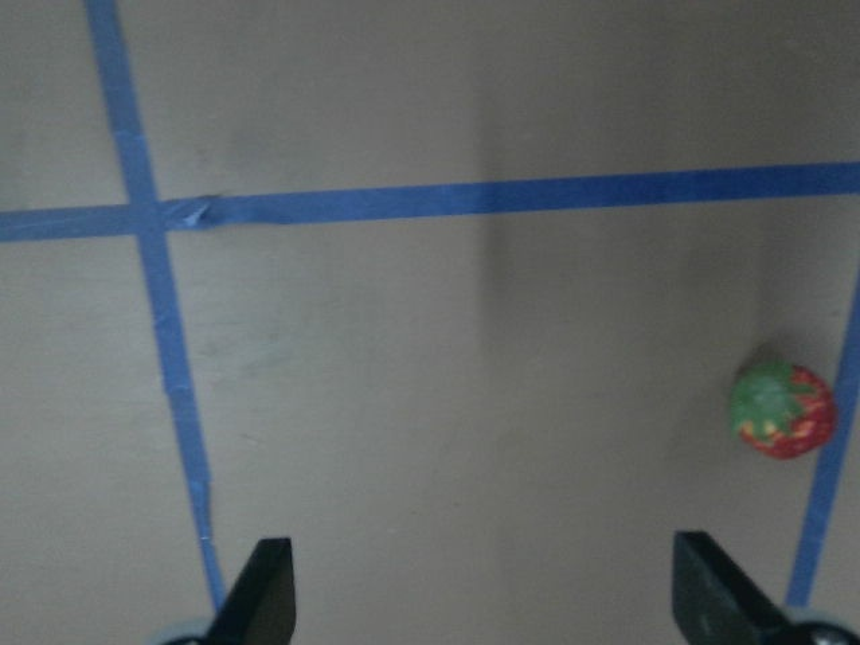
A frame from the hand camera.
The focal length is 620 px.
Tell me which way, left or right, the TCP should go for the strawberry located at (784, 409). Right for the strawberry located at (784, 409).
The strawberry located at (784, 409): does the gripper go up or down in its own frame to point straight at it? It's up in the gripper's frame.
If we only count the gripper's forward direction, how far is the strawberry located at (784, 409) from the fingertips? About 0.043 m.
